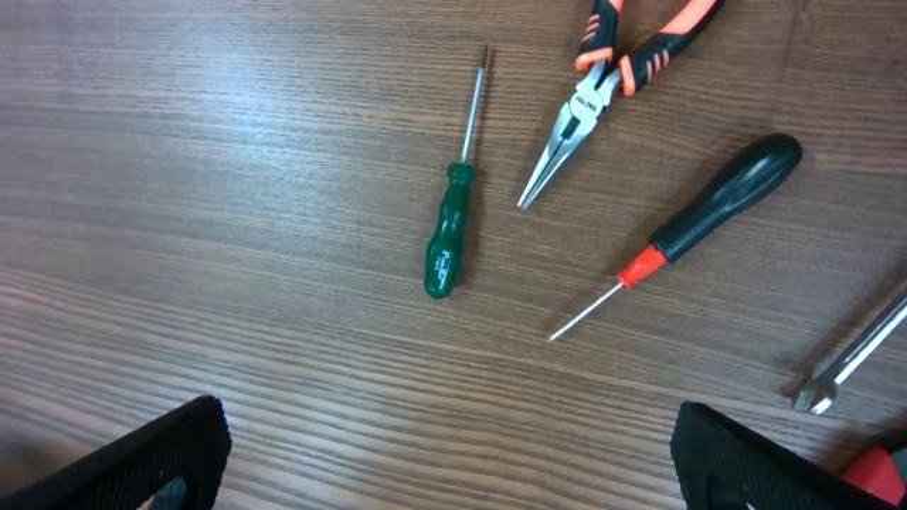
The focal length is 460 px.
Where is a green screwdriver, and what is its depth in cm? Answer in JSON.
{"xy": [445, 250], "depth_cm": 24.4}
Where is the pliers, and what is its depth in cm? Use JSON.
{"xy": [634, 71], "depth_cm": 22.0}
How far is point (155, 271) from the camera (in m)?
0.31
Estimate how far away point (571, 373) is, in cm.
25.2
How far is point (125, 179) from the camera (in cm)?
30.7
